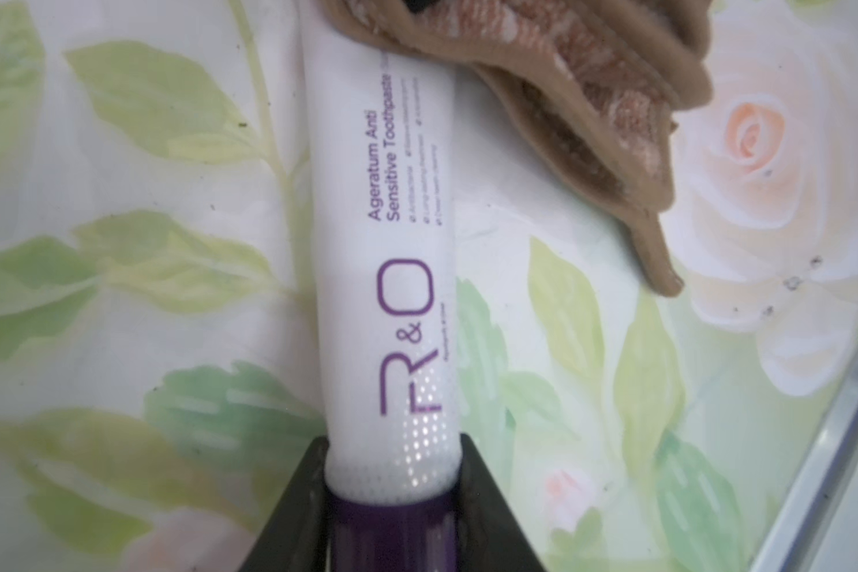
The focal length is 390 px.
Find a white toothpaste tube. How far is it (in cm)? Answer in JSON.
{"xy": [377, 96], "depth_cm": 9.8}
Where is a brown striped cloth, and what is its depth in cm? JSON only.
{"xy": [577, 22], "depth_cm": 9.2}
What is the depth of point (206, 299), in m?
0.096
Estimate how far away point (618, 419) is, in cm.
11.7
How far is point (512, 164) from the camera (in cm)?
11.8
